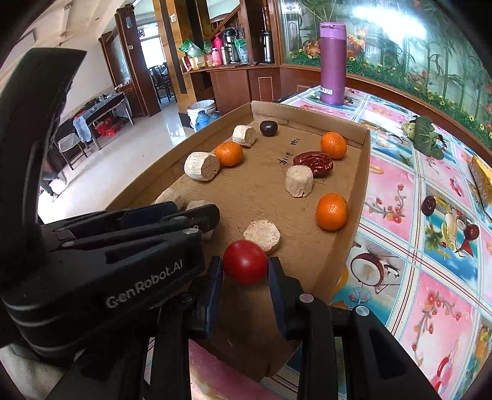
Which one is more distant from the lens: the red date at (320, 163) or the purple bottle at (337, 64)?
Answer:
purple bottle
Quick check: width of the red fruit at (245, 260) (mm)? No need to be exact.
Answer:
30
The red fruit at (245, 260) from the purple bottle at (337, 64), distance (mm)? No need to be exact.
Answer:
452
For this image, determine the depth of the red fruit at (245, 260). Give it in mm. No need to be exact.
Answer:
111
